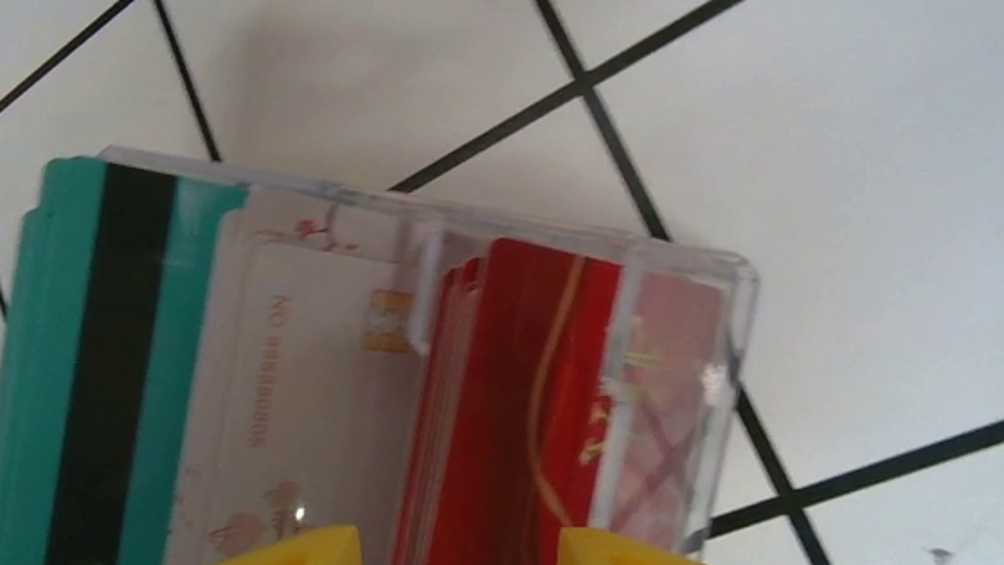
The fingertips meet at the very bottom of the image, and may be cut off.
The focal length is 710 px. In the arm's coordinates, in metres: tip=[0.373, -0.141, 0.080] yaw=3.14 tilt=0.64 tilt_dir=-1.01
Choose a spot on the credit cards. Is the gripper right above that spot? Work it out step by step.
Credit cards: pixel (362, 423)
Spot straight below the gripper: (518, 515)
Error right in the picture ≈ -0.024 m
Error up in the picture ≈ 0.015 m
Picture right, in the arm's axes = (cos(yaw), sin(yaw)) = (cos(3.14), sin(3.14)) = (-1.000, 0.002)
Picture up, in the arm's axes = (-sin(yaw), cos(yaw)) = (-0.002, -1.000)
Move = error right * picture right + error up * picture up = -0.024 * (-1.000, 0.002) + 0.015 * (-0.002, -1.000) = (0.024, -0.015) m
Goal = tip + move = (0.373, -0.141) + (0.024, -0.015) = (0.397, -0.156) m
Distance to move = sqrt(0.024^2 + (-0.015)^2) = 0.028 m
Lined up (within 0.02 m)? 0.028 >= 0.02, so no
